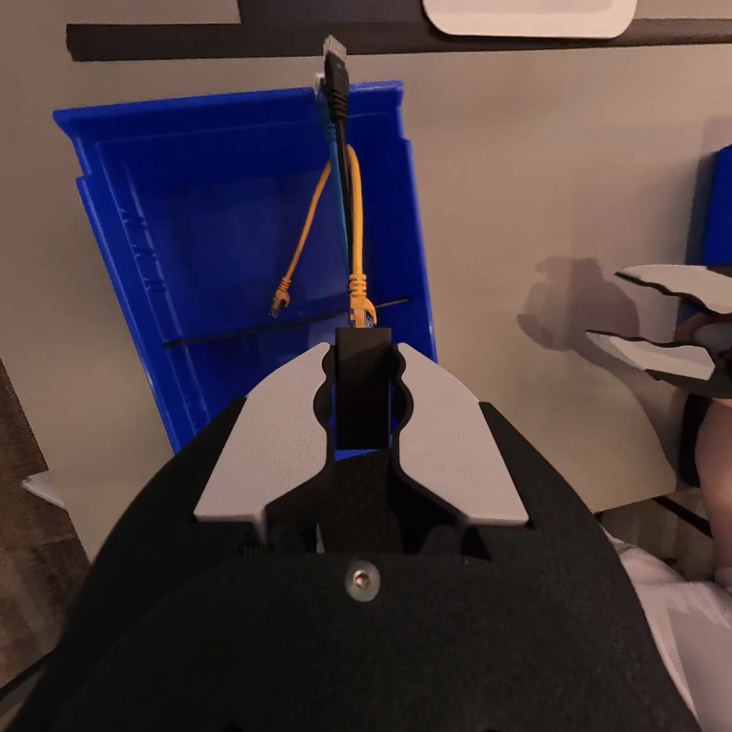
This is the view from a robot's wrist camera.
The depth of the point at <170, 583> is 5.2 cm.
From the lens, the point at <620, 724> is about 3.7 cm away.
A string stretched from the point at <170, 583> to the point at <51, 182> would measure 37.1 cm.
Measured from the camera, the point at <117, 284> is 20.0 cm away.
Of the point at <530, 497> and the point at <503, 50>, the camera is farther from the point at <503, 50>.
From the point at <628, 583> to the point at <620, 724> it is 2.3 cm.
When the point at <51, 182> and the point at <628, 583> are compared by camera distance, the farther is the point at <51, 182>.
The distance from the point at <503, 50> to the point at <530, 497> is 42.5 cm.
